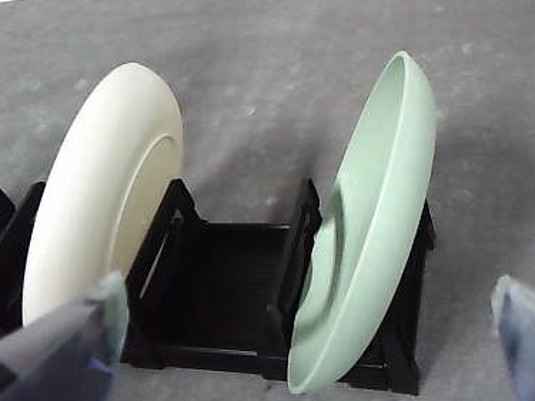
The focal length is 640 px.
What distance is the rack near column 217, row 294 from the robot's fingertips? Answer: 14.0 in.
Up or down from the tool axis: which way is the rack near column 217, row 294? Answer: Down.
